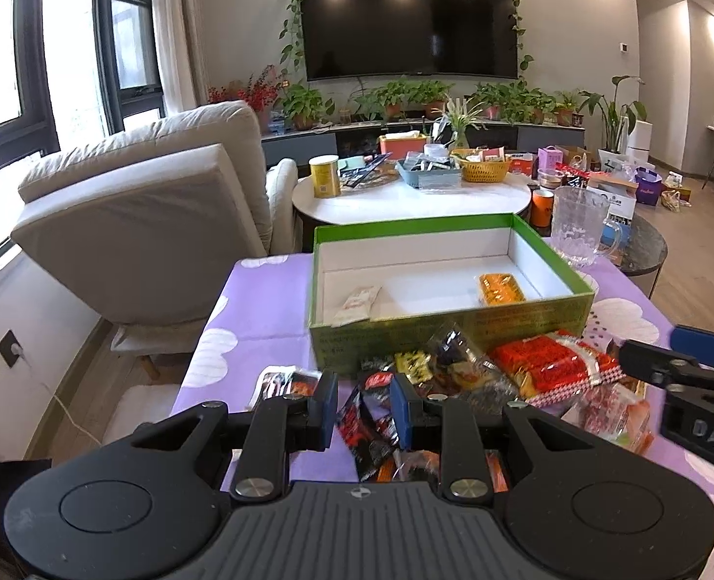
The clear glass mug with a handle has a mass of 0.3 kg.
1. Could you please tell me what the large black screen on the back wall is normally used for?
It is normally used for watching programmes and videos.
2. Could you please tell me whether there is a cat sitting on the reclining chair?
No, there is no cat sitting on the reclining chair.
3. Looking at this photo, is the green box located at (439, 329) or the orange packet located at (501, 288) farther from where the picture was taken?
The orange packet is more distant.
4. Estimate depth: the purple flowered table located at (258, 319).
Maybe 429 mm.
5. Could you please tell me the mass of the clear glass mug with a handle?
The clear glass mug has a mass of 0.3 kg.
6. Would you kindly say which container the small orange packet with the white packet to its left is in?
The small orange packet is in the green-rimmed box with a white inside.
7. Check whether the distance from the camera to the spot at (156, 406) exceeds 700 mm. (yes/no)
yes
